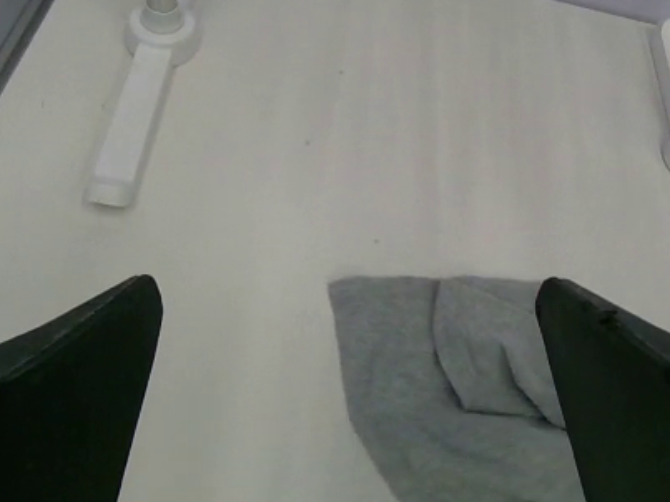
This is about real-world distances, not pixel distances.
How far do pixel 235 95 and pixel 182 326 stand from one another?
0.708ft

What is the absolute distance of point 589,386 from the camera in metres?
0.122

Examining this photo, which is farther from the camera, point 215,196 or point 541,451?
point 215,196

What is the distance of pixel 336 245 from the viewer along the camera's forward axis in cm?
50.1

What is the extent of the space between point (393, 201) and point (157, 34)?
244 mm

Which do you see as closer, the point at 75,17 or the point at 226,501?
the point at 226,501

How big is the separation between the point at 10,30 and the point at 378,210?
0.377m

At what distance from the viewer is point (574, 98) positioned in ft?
2.065

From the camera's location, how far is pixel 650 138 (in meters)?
0.621

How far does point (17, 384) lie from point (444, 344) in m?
0.403

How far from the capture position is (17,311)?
43.7 centimetres

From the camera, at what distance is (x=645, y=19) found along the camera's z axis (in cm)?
71.3

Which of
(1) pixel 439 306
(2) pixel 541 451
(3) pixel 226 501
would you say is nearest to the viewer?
(3) pixel 226 501

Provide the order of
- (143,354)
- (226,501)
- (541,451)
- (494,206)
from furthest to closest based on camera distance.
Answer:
(494,206) > (541,451) > (226,501) > (143,354)

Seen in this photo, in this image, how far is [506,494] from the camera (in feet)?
1.400

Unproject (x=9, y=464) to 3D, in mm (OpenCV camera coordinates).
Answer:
(-44, 29, 90)

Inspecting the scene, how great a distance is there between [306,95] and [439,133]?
124 millimetres

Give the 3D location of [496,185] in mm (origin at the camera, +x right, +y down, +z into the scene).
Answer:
(141, -58, 557)

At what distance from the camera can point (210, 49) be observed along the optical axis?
58.0 centimetres

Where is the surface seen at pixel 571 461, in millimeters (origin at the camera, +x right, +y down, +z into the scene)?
(161, 143, 441)

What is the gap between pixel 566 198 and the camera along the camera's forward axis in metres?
0.563

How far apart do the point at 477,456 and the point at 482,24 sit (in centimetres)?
44.3
